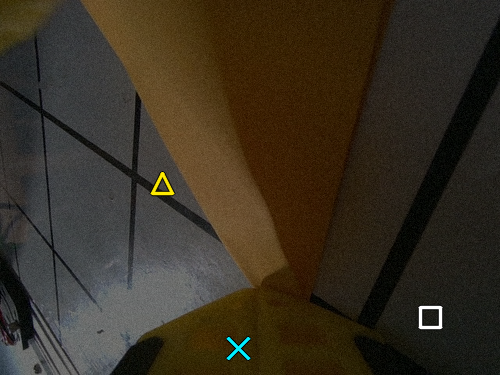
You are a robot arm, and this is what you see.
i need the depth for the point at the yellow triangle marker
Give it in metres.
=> It's roughly 0.12m from the lens.
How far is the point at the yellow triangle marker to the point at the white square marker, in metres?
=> It comes to 0.09m.
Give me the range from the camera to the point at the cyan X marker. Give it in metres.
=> Depth: 0.06m.
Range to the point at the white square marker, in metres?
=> Looks like 0.06m.
